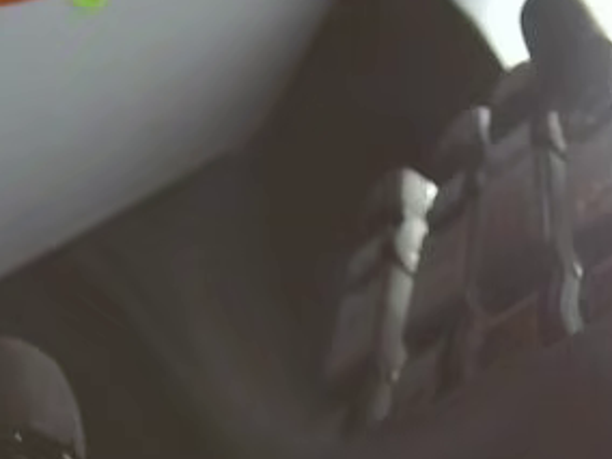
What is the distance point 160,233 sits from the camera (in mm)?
785

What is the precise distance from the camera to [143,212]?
78.9cm

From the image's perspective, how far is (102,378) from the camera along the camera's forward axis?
72.2 centimetres

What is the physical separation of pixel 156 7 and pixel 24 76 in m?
0.090

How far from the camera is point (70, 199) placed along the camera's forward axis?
25.43 inches

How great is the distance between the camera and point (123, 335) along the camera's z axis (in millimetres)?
740

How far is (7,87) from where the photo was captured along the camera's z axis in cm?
43.7

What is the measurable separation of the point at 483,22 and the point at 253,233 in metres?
0.358

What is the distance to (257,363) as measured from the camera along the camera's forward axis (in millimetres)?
755

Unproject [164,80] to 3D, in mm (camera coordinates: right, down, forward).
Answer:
(-106, -112, 565)

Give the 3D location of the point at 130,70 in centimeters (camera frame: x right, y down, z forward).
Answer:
(-11.9, -10.9, 51.3)

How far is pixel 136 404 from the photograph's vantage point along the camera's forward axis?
2.362ft

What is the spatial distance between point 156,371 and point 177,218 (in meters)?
0.169

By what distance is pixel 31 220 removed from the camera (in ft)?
2.075

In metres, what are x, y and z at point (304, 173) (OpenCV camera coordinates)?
(0.000, -0.065, 0.841)
